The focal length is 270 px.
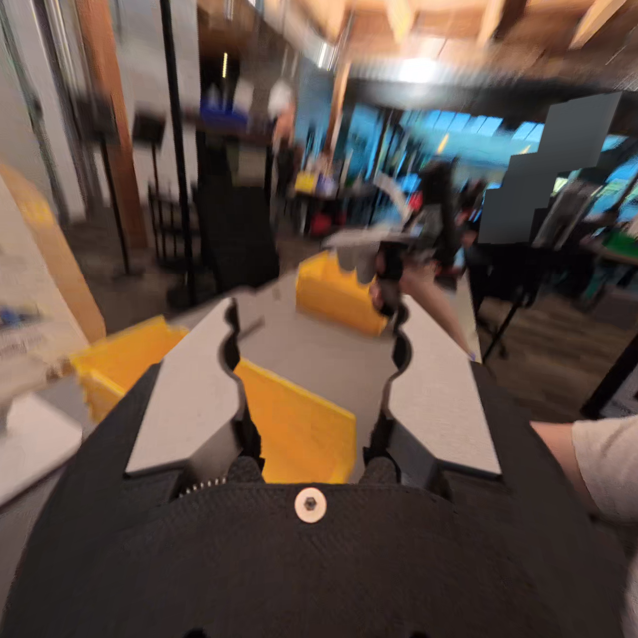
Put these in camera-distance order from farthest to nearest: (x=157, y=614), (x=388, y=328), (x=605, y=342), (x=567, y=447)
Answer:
(x=605, y=342) → (x=388, y=328) → (x=567, y=447) → (x=157, y=614)

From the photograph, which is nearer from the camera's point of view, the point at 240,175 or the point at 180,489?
the point at 180,489

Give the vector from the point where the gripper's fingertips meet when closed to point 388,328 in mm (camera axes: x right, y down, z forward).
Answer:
(227, 45, 717)

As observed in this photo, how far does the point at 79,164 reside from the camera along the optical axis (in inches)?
124.96

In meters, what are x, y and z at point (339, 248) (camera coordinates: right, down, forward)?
(0.023, -0.077, 0.291)

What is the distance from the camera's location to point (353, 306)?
0.780 metres

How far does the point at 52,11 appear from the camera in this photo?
277.5 cm

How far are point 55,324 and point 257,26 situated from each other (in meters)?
6.354

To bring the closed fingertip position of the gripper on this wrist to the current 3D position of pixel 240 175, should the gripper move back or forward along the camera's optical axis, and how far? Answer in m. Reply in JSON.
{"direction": "forward", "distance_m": 4.371}

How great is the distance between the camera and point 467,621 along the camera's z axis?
0.038m

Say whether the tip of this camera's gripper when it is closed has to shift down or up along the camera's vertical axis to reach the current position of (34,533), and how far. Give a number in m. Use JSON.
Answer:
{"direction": "down", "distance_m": 0.055}

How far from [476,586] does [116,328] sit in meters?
2.119

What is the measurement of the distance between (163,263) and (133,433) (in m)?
2.740

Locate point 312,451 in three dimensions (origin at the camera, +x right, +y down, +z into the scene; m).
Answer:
(-0.008, 0.152, 0.307)

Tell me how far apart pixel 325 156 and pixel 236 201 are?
427.9 cm

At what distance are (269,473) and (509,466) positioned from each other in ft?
1.064

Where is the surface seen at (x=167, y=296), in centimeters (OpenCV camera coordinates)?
(-114.0, -16.6, 201.2)

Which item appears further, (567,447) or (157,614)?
(567,447)

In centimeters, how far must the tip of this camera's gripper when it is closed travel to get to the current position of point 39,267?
35.0

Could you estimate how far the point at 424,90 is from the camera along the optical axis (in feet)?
16.332

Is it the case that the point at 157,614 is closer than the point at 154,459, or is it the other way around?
the point at 157,614

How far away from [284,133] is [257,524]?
168.00 inches

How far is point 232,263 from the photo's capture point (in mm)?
1005

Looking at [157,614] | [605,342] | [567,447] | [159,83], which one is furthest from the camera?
[159,83]

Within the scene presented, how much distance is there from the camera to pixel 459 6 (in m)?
4.134

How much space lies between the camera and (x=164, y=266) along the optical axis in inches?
93.79

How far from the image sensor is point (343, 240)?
29.0cm
